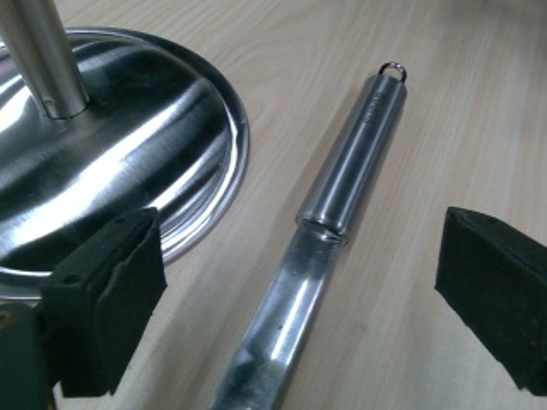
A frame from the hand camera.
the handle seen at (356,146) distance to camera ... 16 centimetres
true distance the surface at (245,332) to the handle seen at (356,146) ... 9 centimetres
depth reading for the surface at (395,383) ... 13 centimetres
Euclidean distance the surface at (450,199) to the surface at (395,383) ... 9 centimetres
